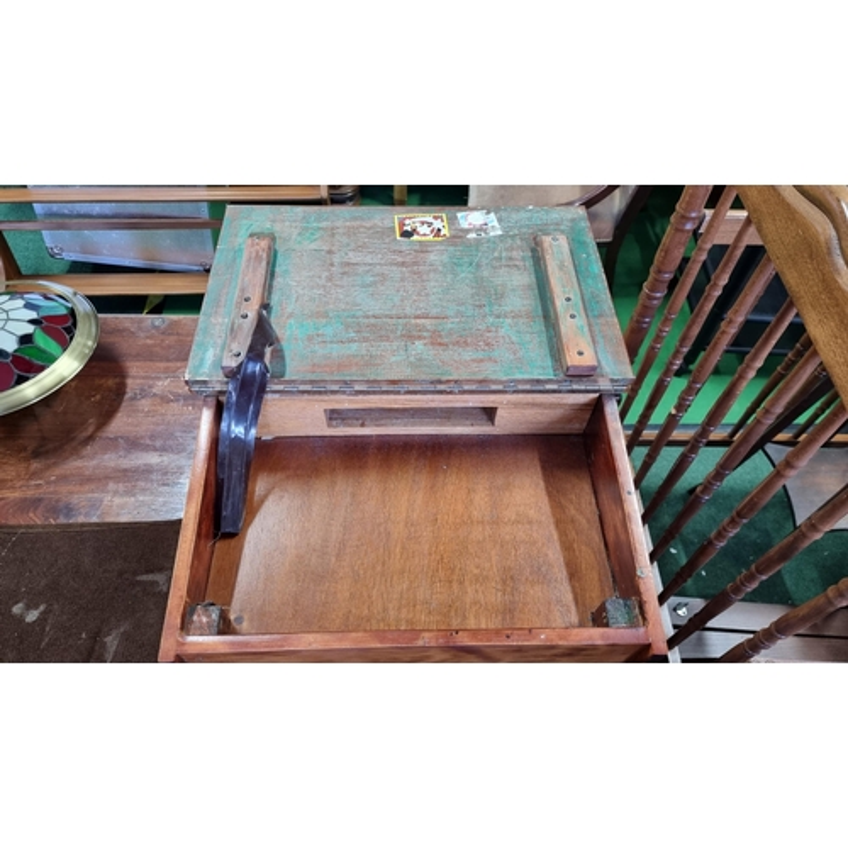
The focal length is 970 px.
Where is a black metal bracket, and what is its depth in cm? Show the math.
Position in the image: (241, 429)
Endpoints: (223, 533), (263, 309)
Size in the image = √((263 − 223)² + (533 − 309)²) = 228 px
Physical size ≈ 29.1 cm
Depth = focal length × physical size / size in the image = 970 × 29.1 / 228 = 123.8 cm
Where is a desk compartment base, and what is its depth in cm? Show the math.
Position in the image: (419, 550)
Endpoints: (178, 563), (640, 540)
Size in the image = √((640 − 178)² + (563 − 540)²) = 463 px
Physical size ≈ 59.5 cm
Depth = focal length × physical size / size in the image = 970 × 59.5 / 463 = 124.7 cm
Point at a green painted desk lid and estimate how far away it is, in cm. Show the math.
Position in the image: (411, 301)
Endpoints: (207, 294), (611, 307)
Size in the image = √((611 − 207)² + (307 − 294)²) = 404 px
Physical size ≈ 55.4 cm
Depth = focal length × physical size / size in the image = 970 × 55.4 / 404 = 133.0 cm
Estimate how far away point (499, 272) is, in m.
1.372
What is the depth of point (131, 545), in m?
1.460
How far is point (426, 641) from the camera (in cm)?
107.3
